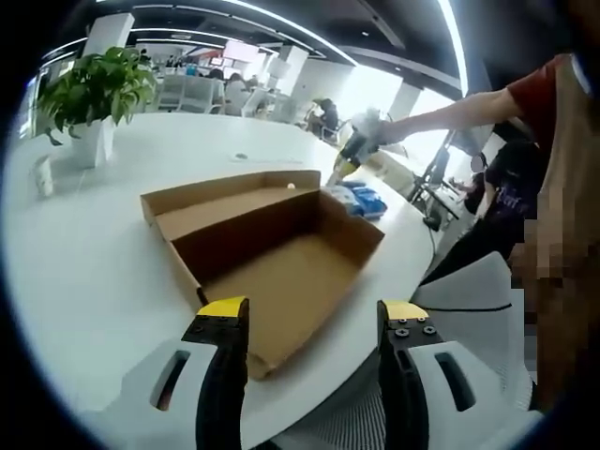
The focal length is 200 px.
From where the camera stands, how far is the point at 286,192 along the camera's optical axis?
15.25 inches

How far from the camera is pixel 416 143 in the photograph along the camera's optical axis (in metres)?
4.080

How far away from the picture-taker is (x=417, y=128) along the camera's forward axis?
41.6 cm

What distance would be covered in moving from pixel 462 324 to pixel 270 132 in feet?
3.393

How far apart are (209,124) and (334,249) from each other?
0.787 m

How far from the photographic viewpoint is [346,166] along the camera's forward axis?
50.3 cm

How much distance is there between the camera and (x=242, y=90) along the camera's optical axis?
2.218 m

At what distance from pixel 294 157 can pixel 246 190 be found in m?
0.385

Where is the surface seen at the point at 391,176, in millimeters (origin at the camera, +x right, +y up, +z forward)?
(1106, 550, 2455)

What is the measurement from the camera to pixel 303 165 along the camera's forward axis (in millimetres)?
712

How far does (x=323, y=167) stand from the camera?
787 millimetres

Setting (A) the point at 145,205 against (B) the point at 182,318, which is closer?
(B) the point at 182,318

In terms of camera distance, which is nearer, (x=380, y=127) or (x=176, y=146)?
(x=380, y=127)

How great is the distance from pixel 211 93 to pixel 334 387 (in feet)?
8.393

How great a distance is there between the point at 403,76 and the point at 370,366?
5.730 m

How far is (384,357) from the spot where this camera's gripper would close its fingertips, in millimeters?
68

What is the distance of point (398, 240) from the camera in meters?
0.541

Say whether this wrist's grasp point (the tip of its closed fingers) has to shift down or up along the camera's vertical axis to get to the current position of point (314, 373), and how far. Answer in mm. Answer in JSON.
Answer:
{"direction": "down", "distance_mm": 140}

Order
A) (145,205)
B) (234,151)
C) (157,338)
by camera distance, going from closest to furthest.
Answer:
1. (157,338)
2. (145,205)
3. (234,151)

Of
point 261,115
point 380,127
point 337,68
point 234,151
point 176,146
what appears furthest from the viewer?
point 337,68

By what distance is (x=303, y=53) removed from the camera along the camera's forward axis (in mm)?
4733

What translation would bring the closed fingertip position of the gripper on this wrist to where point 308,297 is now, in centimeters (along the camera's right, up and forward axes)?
(0.3, -6.8, 15.4)

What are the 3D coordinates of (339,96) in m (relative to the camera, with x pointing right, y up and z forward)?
(0.887, 3.444, 4.823)

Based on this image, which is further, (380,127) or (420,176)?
(420,176)

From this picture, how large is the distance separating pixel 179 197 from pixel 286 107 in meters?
3.473

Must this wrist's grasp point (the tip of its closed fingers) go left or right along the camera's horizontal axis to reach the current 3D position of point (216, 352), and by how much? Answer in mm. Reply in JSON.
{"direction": "left", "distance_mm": 33}

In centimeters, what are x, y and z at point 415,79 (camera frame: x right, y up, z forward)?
(267.7, 346.0, 351.4)
